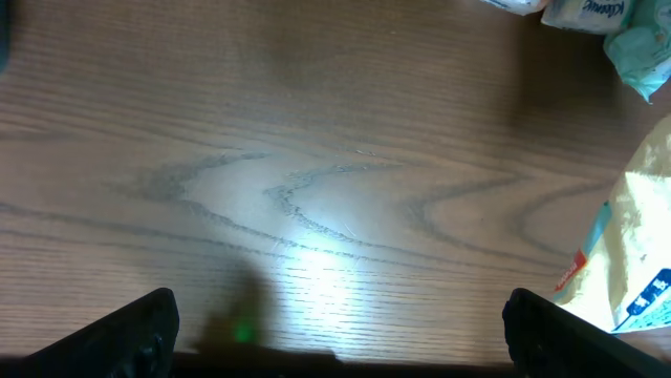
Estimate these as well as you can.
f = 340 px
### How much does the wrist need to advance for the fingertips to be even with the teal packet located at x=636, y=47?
I'd say 7.7 in.

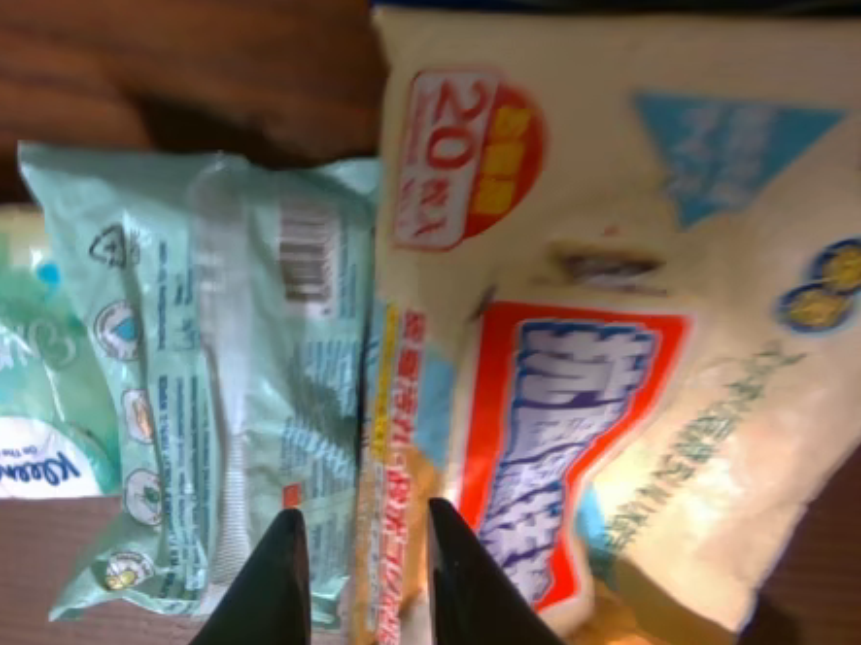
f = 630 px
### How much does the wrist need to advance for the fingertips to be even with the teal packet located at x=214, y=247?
I'd say 2.3 in.

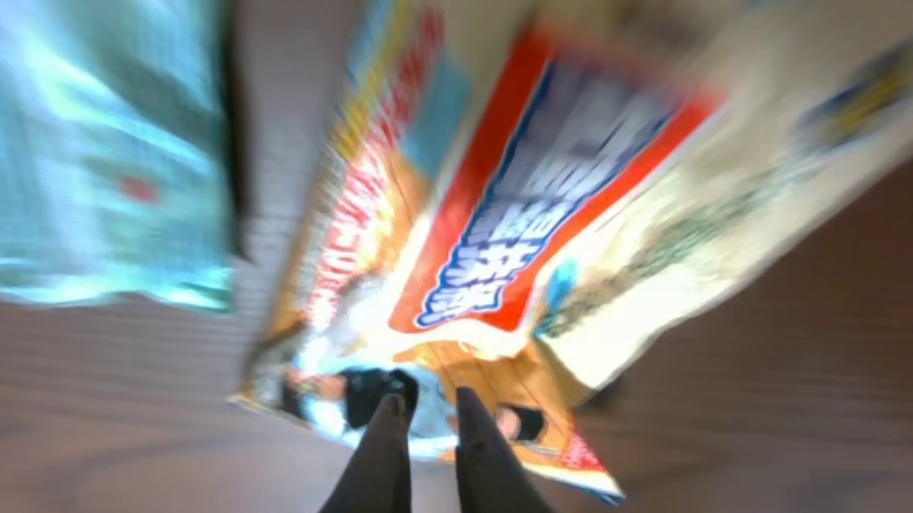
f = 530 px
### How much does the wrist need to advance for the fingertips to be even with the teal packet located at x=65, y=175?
I'd say 1.4 in.

